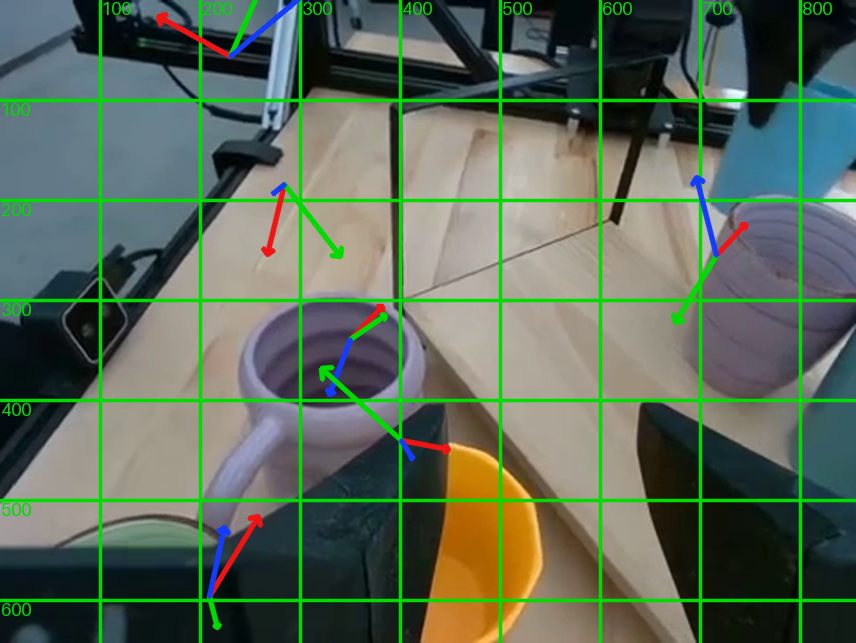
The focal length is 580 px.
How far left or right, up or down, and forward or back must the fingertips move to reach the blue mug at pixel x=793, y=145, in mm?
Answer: right by 186 mm; up by 33 mm; forward by 303 mm
